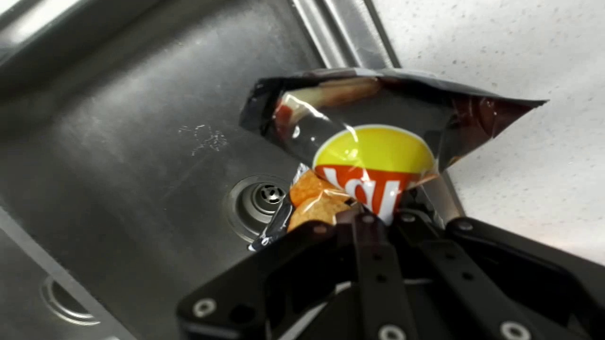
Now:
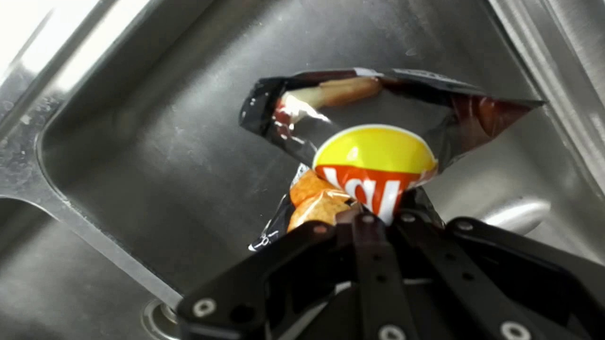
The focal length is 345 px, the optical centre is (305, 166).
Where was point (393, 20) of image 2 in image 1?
[294, 64]
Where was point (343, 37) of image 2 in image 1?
[251, 69]
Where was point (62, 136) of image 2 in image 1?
out of view
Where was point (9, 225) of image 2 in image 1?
out of view
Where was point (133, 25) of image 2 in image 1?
[42, 33]
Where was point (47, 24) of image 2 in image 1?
out of view
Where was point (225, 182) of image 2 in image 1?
[134, 173]
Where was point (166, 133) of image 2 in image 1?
[83, 121]
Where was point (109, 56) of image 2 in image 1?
[18, 53]
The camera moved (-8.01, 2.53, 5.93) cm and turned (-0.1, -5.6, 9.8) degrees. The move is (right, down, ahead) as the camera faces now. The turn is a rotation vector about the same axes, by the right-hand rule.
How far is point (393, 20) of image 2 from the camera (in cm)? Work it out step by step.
Match in image 1: (294, 64)
Lens distortion: small
Without the rotation = (294, 64) rotated by (0.1, 5.6, -9.8) degrees = (310, 64)
Disparity in x = 310 − 393 = -83 px
Pixels from centre = 310 − 305 = 5 px
Depth = (focal length × move right − pixels from centre × move ahead) ÷ disparity = (345 × (-8.01) − 5 × 5.93) ÷ (-83) = (-2763.45 − 29.65) ÷ (-83) = -2793.1 ÷ (-83) = 33.7 cm
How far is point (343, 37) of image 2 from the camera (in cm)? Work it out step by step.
Match in image 1: (251, 69)
Lens distortion: small
Without the rotation = (251, 69) rotated by (0.1, 5.6, -9.8) degrees = (269, 77)
Disparity in x = 269 − 343 = -74 px
Pixels from centre = 269 − 305 = -36 px
Depth = (focal length × move right − pixels from centre × move ahead) ÷ disparity = (345 × (-8.01) − (-36) × 5.93) ÷ (-74) = (-2763.45 − (-213.48)) ÷ (-74) = -2549.97 ÷ (-74) = 34.5 cm
